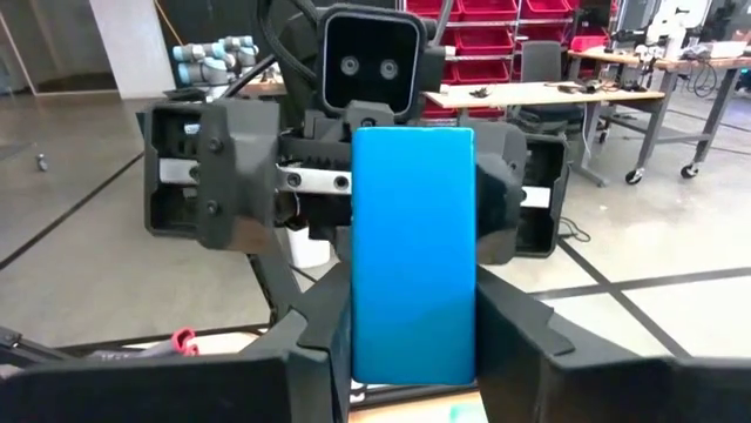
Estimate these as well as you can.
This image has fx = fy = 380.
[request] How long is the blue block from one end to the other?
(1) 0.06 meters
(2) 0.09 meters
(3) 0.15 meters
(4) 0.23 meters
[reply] 1
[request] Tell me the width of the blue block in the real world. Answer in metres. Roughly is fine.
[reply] 0.03 meters.
